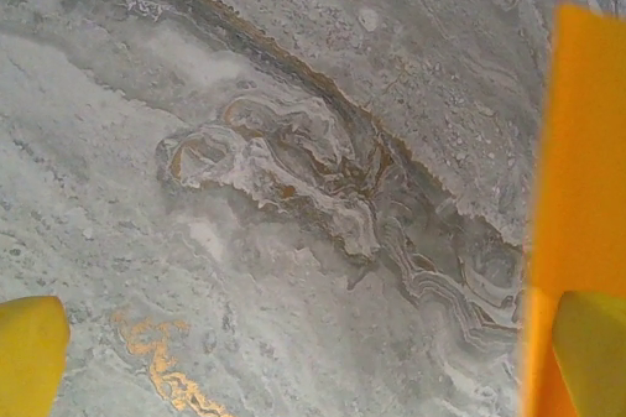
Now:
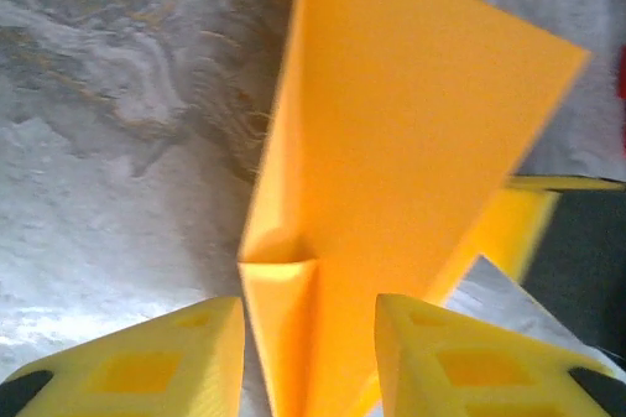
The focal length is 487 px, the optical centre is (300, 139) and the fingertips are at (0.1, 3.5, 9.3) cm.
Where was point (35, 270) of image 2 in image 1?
[291, 343]
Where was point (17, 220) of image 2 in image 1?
[288, 309]
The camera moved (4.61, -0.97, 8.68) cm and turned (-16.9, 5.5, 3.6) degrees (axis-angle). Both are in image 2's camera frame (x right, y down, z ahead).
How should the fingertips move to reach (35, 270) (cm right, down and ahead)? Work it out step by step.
Same point in image 1: (291, 343)
Lens distortion: small
Corrected for the turn = (291, 343) rotated by (16.9, -5.5, -3.6) degrees = (254, 191)
Disparity in x = 254 − 35 = 219 px
Pixels from centre = 254 − 300 = -46 px
Depth = (focal length × move right − pixels from centre × move ahead) ÷ disparity = (487 × 4.61 − (-46) × 8.68) ÷ 219 = (2245.07 − (-399.28)) ÷ 219 = 2644.35 ÷ 219 = 12.1 cm
Right of the camera = (x − centre x) × depth ÷ focal length = (35 − 300) × 12.1 ÷ 487 = -6.6 cm
Down from the camera = (y − centre y) × depth ÷ focal length = (270 − 139) × 12.1 ÷ 487 = 3.3 cm
Offset = (right, down, depth) − fingertips = (-6.6, 3.3, 12.1) − (0.1, 3.5, 9.3) = (-6.7, -0.2, 2.8) cm
Between the fingers? no
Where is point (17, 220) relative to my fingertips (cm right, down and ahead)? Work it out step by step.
Same point in image 1: (288, 309)
Lens distortion: small
Corrected for the turn = (288, 309) rotated by (16.9, -5.5, -3.6) degrees = (248, 161)
Disparity in x = 248 − 17 = 231 px
Pixels from centre = 248 − 300 = -52 px
Depth = (focal length × move right − pixels from centre × move ahead) ÷ disparity = (487 × 4.61 − (-52) × 8.68) ÷ 231 = (2245.07 − (-451.36)) ÷ 231 = 2696.43 ÷ 231 = 11.7 cm
Right of the camera = (x − centre x) × depth ÷ focal length = (17 − 300) × 11.7 ÷ 487 = -6.8 cm
Down from the camera = (y − centre y) × depth ÷ focal length = (220 − 139) × 11.7 ÷ 487 = 1.9 cm
Offset = (right, down, depth) − fingertips = (-6.8, 1.9, 11.7) − (0.1, 3.5, 9.3) = (-6.9, -1.6, 2.4) cm
Between the fingers? no
